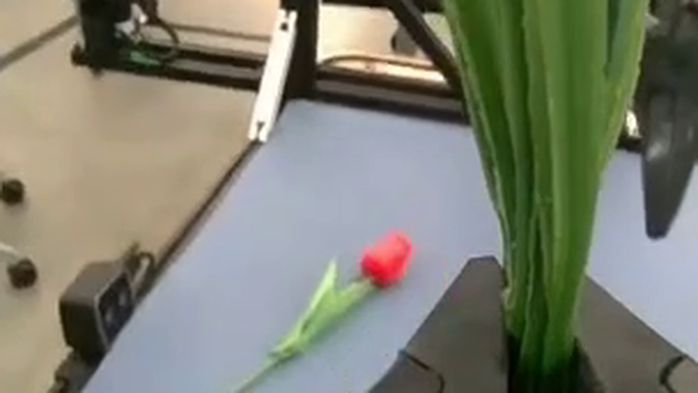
- Could you estimate how far the spot at pixel 134,189 is from the camera?
- 2.36 m
- Could you estimate how far the spot at pixel 340,253 is from the camera?
- 0.65 m
- Could you estimate how far the spot at pixel 86,83 is from the camera?
- 3.00 m
- Could you estimate how far the spot at pixel 111,141 is from the camera?
- 2.61 m
- Could you estimate how far the spot at pixel 483,207 is from the camera?
- 0.73 m
- Could you estimate how far the spot at pixel 33,203 is from the camera?
- 2.28 m
